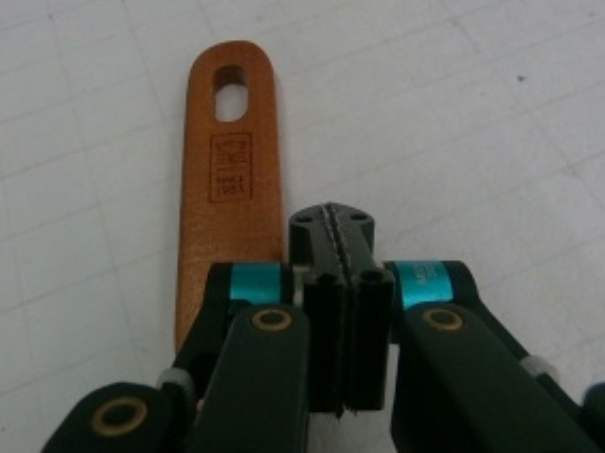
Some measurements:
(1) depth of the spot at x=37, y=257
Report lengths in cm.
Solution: The spot at x=37, y=257 sits about 11.7 centimetres away.
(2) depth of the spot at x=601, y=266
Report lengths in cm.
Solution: The spot at x=601, y=266 sits about 11.4 centimetres away.
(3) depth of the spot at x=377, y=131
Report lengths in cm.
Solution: The spot at x=377, y=131 sits about 13.1 centimetres away.
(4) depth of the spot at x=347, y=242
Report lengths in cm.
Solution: The spot at x=347, y=242 sits about 8.7 centimetres away.
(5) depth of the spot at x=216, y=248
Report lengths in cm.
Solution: The spot at x=216, y=248 sits about 10.8 centimetres away.
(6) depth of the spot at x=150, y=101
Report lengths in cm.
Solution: The spot at x=150, y=101 sits about 13.7 centimetres away.
